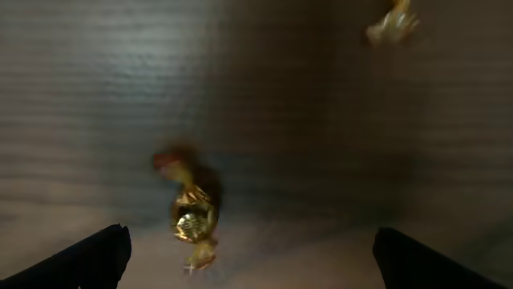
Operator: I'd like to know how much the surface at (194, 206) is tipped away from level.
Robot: 21 degrees
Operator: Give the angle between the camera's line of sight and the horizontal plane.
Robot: 72 degrees
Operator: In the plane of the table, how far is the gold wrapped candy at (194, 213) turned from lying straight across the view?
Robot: 82 degrees
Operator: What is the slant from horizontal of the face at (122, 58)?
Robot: 0 degrees
